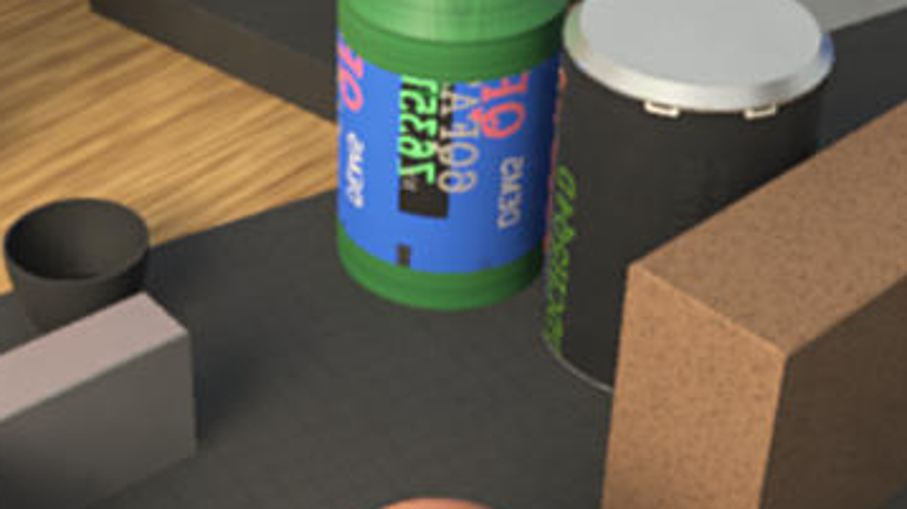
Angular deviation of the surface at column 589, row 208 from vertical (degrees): 0
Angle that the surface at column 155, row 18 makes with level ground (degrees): 90
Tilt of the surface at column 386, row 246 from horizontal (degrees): 90
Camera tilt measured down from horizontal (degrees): 36
